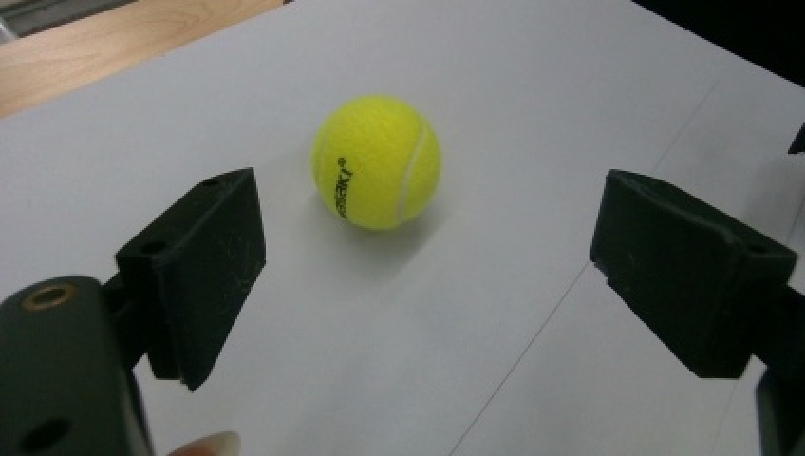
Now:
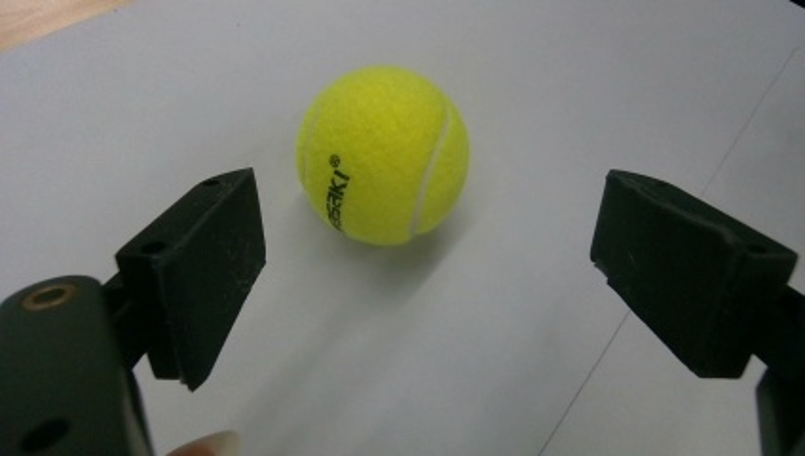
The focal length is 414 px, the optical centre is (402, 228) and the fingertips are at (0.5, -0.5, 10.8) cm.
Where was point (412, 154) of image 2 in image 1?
[397, 156]
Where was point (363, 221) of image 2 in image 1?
[362, 206]
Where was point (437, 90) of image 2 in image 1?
[416, 112]
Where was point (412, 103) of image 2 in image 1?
[397, 120]
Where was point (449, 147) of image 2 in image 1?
[424, 152]
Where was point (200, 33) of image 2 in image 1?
[230, 72]
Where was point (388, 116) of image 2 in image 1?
[379, 130]
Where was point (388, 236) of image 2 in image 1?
[380, 220]
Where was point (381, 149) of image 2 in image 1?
[375, 152]
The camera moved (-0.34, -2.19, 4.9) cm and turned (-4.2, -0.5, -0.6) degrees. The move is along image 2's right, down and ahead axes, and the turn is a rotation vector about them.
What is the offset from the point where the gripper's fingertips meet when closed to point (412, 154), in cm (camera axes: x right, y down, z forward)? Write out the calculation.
In image 1: (397, 156)
Lens distortion: small
Corrected for the turn = (397, 156) rotated by (4.2, 0.5, 0.6) degrees = (401, 124)
Shift in y = 124 - 154 = -30 px
Pixels from centre = 124 - 228 = -104 px
Depth = (focal length × move down - pixels from centre × move ahead) / shift = (414 × (-2.19) - (-104) × 4.9) / (-30) = (-906.66 - (-509.6)) / (-30) = -397.06 / (-30) = 13.2 cm
Right of the camera = (x - centre x) × depth / focal length = (412 - 402) × 13.2 / 414 = 0.3 cm
Down from the camera = (y - centre y) × depth / focal length = (154 - 228) × 13.2 / 414 = -2.4 cm
From the fingertips = (right, down, depth) - fingertips = (0.3, -2.4, 13.2) - (0.5, -0.5, 10.8) = (-0.2, -1.9, 2.4) cm
Between the fingers? no
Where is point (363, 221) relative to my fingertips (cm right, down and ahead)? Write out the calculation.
In image 1: (362, 206)
Lens distortion: small
Corrected for the turn = (362, 206) rotated by (4.2, 0.5, 0.6) degrees = (366, 175)
Shift in y = 175 - 221 = -46 px
Pixels from centre = 175 - 228 = -53 px
Depth = (focal length × move down - pixels from centre × move ahead) / shift = (414 × (-2.19) - (-53) × 4.9) / (-46) = (-906.66 - (-259.7)) / (-46) = -646.96 / (-46) = 14.1 cm
Right of the camera = (x - centre x) × depth / focal length = (363 - 402) × 14.1 / 414 = -1.3 cm
Down from the camera = (y - centre y) × depth / focal length = (221 - 228) × 14.1 / 414 = -0.2 cm
From the fingertips = (right, down, depth) - fingertips = (-1.3, -0.2, 14.1) - (0.5, -0.5, 10.8) = (-1.8, 0.3, 3.3) cm
Between the fingers? no
